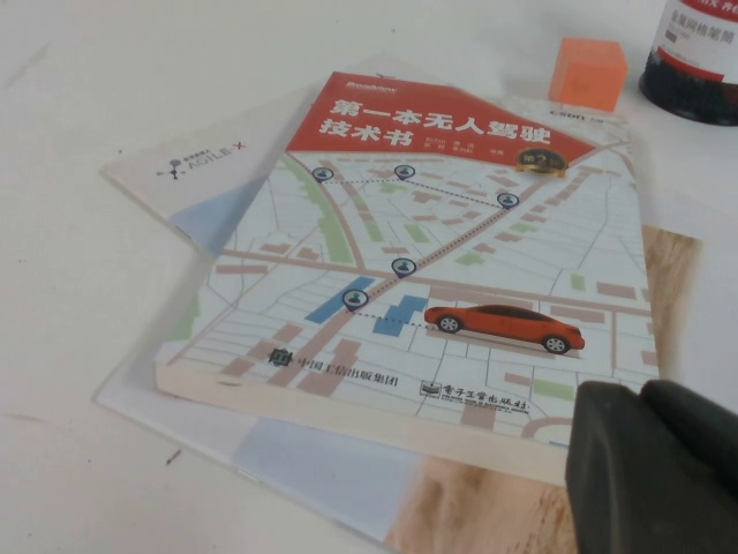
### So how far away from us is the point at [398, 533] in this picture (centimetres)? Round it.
23

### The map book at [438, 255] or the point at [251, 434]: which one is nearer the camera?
point at [251, 434]

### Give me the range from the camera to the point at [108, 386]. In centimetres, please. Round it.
28

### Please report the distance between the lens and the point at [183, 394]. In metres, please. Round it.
0.27

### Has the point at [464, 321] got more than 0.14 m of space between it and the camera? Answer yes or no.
Yes.

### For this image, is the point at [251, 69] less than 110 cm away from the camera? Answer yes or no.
Yes.

